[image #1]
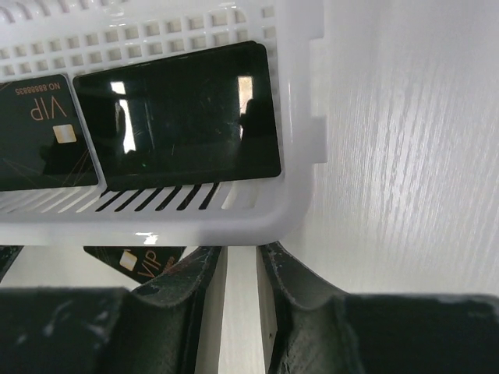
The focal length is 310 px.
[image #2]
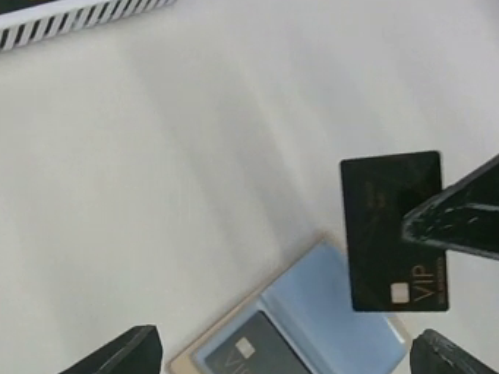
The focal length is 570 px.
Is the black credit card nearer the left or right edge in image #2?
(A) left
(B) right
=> B
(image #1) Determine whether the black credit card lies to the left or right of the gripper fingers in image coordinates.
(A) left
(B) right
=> A
